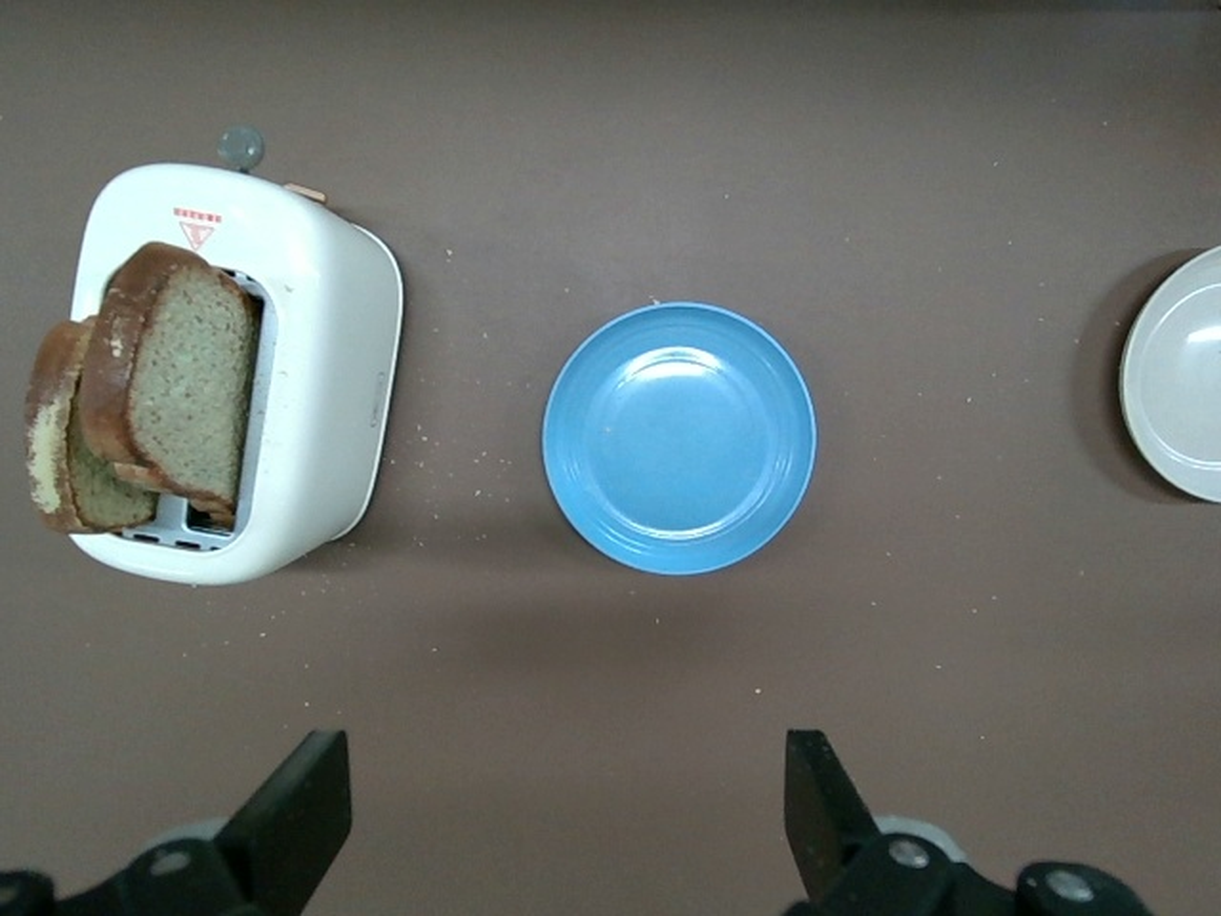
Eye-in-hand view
Which side of the image centre has room free of the toaster, left or right?
Right

Should someone behind the camera, looking the same way, grab the toaster with their right or left hand to avoid reaching across their body?
Left

